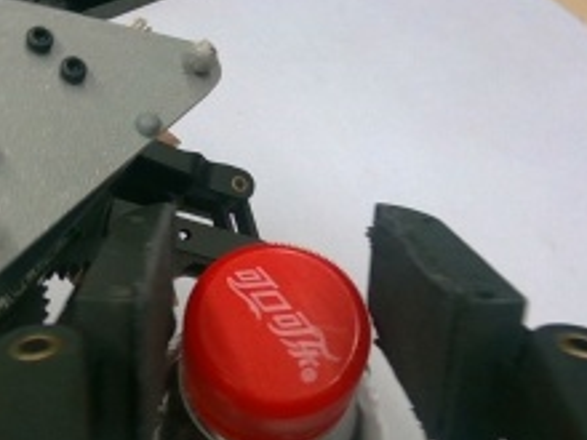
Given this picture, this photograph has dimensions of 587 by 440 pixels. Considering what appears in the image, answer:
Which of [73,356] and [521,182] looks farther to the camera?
[521,182]

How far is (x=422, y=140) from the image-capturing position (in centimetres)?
41.6

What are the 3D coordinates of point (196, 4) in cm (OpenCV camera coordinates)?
(-8.3, -18.3, 48.3)

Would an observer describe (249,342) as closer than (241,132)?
Yes

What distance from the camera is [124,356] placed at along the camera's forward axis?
2.80 inches

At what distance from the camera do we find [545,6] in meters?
0.503

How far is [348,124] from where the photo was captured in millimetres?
420

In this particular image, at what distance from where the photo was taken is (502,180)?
401mm

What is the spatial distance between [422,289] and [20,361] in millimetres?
53

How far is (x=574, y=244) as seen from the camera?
37.7 cm

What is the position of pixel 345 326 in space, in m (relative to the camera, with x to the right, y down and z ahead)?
(0.007, 0.016, 0.088)

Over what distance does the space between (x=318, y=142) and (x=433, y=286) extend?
33.5 centimetres

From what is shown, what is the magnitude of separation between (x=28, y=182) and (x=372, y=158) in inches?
12.36

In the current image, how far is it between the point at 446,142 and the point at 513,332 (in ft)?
1.163

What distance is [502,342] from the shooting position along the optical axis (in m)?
0.076

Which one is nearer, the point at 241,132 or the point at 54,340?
the point at 54,340

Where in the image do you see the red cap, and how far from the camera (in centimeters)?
(273, 342), 8.5 centimeters

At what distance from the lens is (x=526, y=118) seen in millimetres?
432
